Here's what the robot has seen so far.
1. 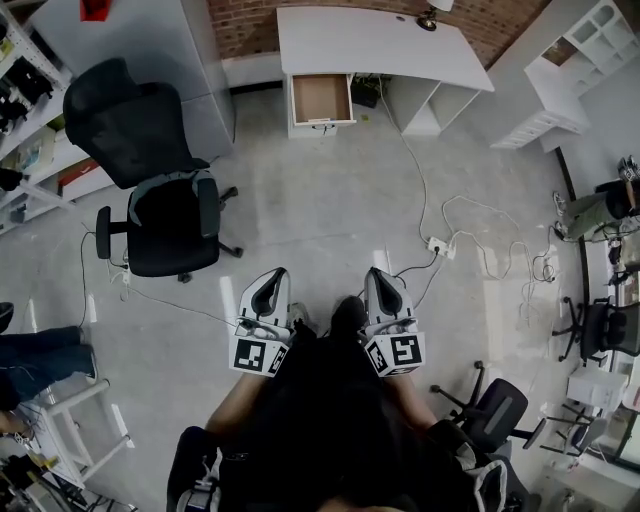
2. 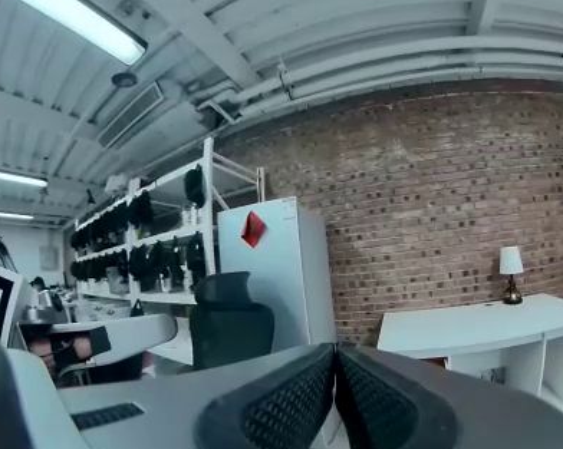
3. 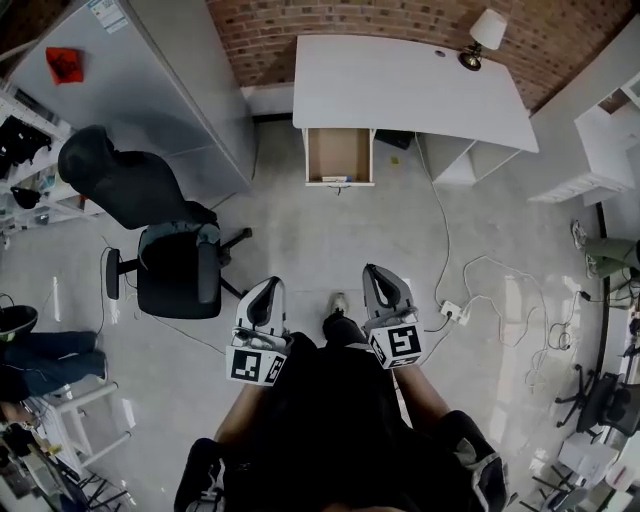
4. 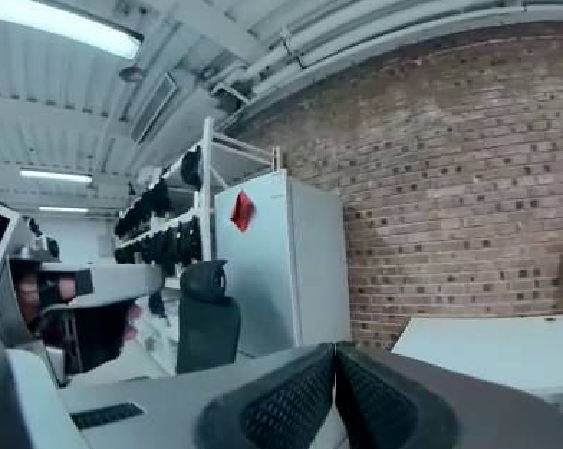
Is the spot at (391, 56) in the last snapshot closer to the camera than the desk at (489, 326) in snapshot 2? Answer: No
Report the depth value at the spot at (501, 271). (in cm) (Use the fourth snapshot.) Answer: Approximately 69.8cm
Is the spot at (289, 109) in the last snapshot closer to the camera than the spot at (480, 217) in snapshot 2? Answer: No
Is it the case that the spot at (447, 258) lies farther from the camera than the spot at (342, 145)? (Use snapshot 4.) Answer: No
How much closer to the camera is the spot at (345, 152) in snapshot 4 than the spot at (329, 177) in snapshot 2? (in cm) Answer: 29.3cm
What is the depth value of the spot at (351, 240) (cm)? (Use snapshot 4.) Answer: Approximately 129.6cm
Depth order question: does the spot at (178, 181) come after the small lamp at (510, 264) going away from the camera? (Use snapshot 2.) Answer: Yes
